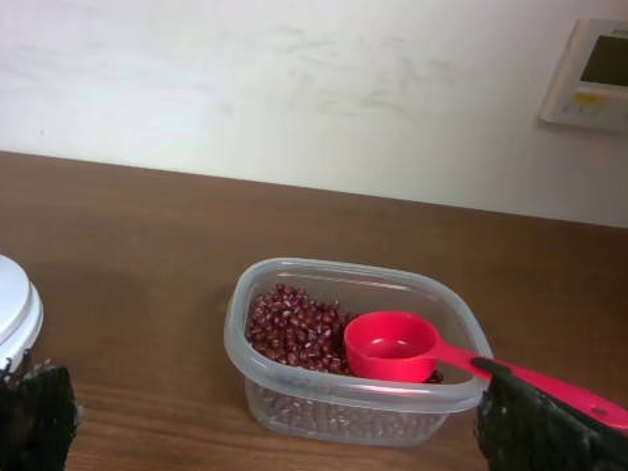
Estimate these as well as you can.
**Tell me the distance from the viewpoint to the point at column 147, row 46.**
~521 mm.

**Is the point at column 76, row 250 in front of the point at column 301, row 204, as seen from the camera? (yes/no)**
Yes.

**Order the point at column 190, row 339 and the point at column 130, row 24 by distance to the camera: which is closest?**
The point at column 190, row 339.

**Can you tell how far the point at column 555, row 75 is from the camera?**
~558 mm.

**For this image, determine the depth of the point at column 52, row 156.**
~584 mm.

**What is the distance between the point at column 76, row 250 and the point at column 52, row 156, measured point to point?**
~266 mm.

**Tell me how far it is between the point at column 555, row 75 and the point at column 301, row 204.**
~361 mm.

**What distance is there between the point at column 190, row 339 and the point at column 147, row 46?**
~392 mm.

